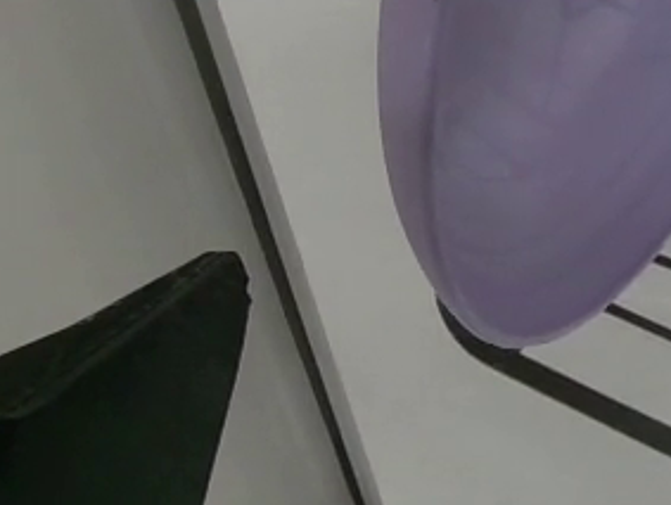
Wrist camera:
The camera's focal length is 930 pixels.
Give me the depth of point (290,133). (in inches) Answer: I'd estimate 17.5 in.
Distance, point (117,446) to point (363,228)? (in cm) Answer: About 34.0 cm.
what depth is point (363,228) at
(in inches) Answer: About 17.6 in from the camera.
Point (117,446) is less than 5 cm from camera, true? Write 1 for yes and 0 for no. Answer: 0
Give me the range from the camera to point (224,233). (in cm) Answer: That's 55.3 cm.
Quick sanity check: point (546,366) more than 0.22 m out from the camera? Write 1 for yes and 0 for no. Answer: 1
